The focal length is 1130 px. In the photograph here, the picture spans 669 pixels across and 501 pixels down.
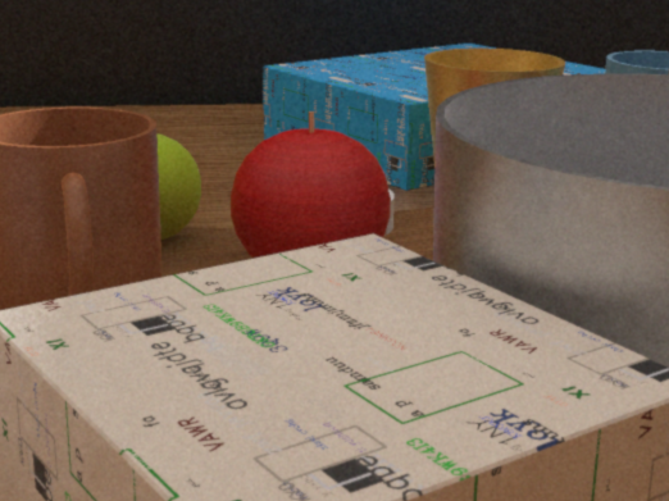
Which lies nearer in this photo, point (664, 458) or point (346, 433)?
point (346, 433)

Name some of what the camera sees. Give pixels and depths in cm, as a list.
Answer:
- mug (40, 190): 48.8 cm

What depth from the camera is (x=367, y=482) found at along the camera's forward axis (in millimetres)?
248

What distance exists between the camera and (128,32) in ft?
3.240

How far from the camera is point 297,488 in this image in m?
0.245

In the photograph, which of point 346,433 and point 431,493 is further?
point 346,433

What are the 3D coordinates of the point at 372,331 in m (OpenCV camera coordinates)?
(0.011, 0.023, 0.327)

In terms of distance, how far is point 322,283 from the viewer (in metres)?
0.363

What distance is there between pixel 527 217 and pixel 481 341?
0.054 metres

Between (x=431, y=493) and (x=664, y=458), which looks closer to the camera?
(x=431, y=493)

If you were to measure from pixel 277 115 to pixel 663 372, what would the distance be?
1.861 feet

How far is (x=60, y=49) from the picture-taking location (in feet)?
3.229

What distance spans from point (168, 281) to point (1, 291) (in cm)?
18.0

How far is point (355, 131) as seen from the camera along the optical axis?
767 mm

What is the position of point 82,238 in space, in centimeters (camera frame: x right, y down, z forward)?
(-10.3, -0.5, 46.1)

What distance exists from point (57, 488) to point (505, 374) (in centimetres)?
12.4

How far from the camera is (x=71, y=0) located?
0.972m

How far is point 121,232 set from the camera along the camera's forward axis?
0.507 m
